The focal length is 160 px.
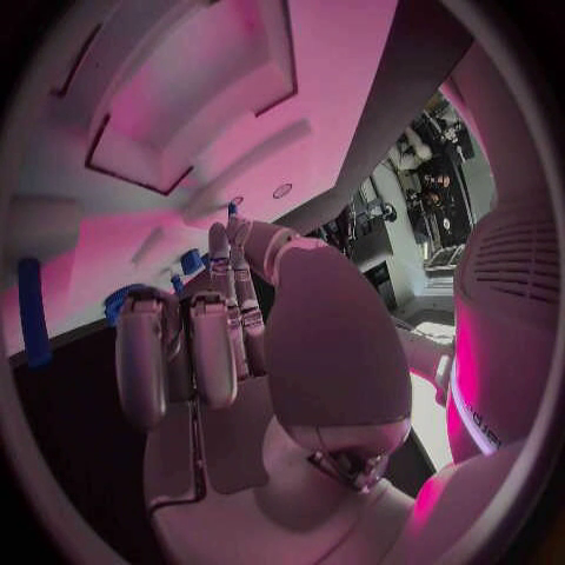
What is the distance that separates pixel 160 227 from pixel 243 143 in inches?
3.21

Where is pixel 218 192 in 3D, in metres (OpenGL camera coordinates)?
(-0.046, 0.053, -0.106)

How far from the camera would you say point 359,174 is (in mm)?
248

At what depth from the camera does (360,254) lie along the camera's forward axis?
140.4 cm

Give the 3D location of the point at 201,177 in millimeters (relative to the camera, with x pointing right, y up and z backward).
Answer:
(-48, 52, -83)

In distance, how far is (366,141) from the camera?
14.2 cm

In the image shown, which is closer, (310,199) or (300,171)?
(300,171)

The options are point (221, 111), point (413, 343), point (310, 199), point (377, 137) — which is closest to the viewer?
point (221, 111)

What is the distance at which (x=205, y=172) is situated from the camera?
0.081 m

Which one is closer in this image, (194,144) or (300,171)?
(194,144)

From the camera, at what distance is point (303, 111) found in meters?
0.075

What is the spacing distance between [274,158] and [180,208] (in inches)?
2.99

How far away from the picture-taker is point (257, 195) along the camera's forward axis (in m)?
0.142

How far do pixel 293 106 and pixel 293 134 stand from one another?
0.022 meters

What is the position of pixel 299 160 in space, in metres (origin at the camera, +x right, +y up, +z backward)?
(0.018, 0.086, -0.126)

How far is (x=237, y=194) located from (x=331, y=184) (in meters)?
0.170

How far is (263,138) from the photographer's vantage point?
0.081 metres

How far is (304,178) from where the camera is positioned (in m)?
0.162

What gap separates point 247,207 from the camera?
154 mm

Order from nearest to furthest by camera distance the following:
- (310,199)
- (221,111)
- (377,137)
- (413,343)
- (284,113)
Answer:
1. (221,111)
2. (284,113)
3. (377,137)
4. (310,199)
5. (413,343)

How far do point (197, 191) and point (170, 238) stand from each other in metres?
0.054

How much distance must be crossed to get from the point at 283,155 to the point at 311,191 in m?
0.115

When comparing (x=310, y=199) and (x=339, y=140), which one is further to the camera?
(x=310, y=199)
